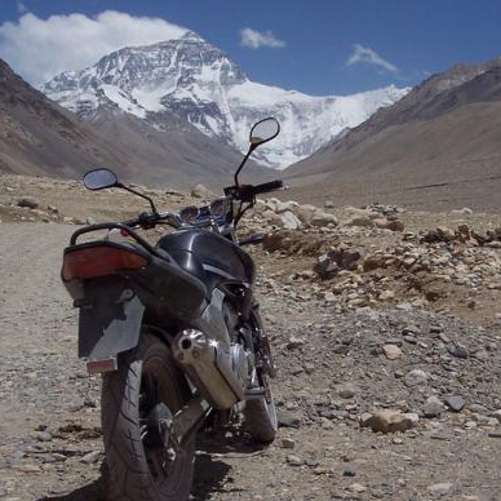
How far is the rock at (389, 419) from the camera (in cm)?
539.5
